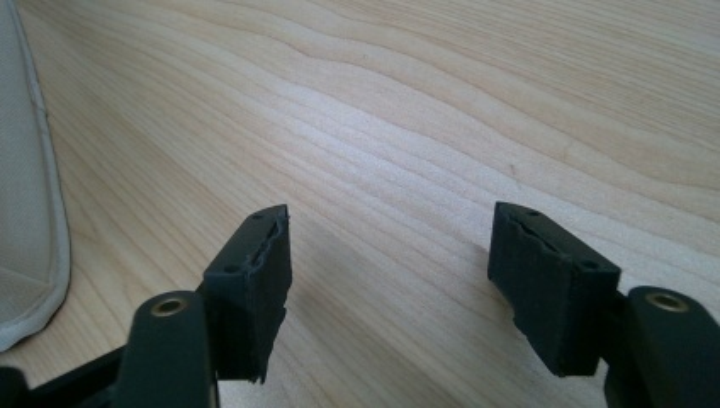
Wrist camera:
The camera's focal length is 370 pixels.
Operator: Let me know the depth of the surface at column 685, row 181.
A. 25 cm
B. 2 cm
C. 5 cm
D. 11 cm
Robot: D. 11 cm
Operator: Let me know the depth of the surface at column 518, row 378.
A. 10 cm
B. 43 cm
C. 20 cm
Robot: A. 10 cm
Operator: whats closer to the camera the surface at column 513, row 369 or the surface at column 372, row 148
A. the surface at column 513, row 369
B. the surface at column 372, row 148
Robot: A. the surface at column 513, row 369
